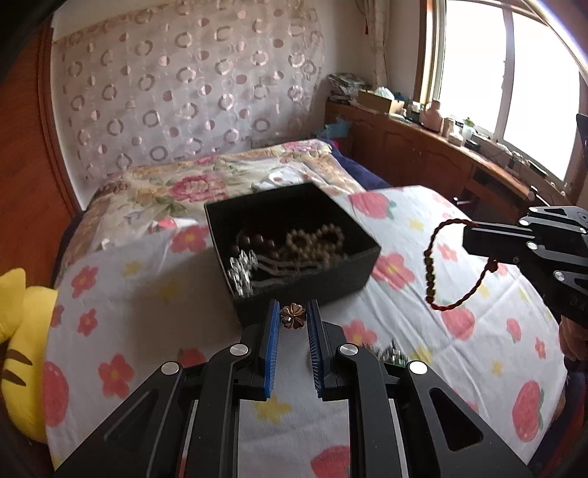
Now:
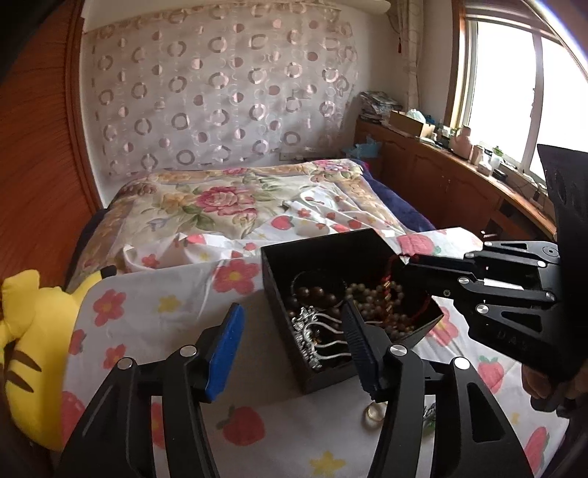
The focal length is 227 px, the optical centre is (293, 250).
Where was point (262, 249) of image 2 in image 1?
[205, 207]
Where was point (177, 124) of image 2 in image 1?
[148, 121]
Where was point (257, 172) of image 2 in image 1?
[226, 159]
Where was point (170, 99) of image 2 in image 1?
[140, 98]
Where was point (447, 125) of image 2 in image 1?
[417, 101]
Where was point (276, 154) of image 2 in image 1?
[248, 142]
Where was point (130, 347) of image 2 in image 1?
[100, 310]
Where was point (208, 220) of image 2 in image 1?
[180, 208]
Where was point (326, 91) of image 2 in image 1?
[293, 76]
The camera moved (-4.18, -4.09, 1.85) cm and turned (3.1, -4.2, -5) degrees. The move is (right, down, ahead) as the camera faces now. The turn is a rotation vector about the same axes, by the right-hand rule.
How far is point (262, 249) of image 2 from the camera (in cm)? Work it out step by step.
Same point in image 1: (205, 207)
Lens distortion: too large to triangulate
Depth ≈ 20.6 cm
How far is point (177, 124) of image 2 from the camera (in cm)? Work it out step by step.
Same point in image 1: (148, 121)
Lens distortion: too large to triangulate
Depth ≈ 142.9 cm
